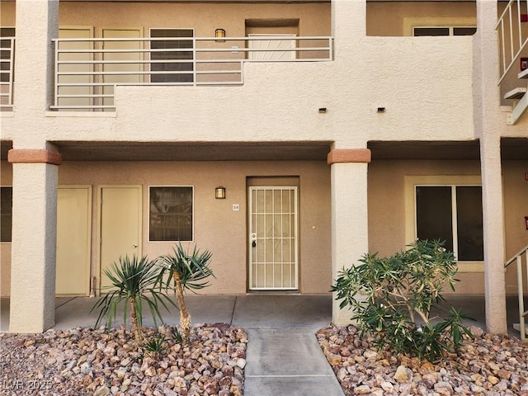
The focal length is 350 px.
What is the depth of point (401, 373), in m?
4.06
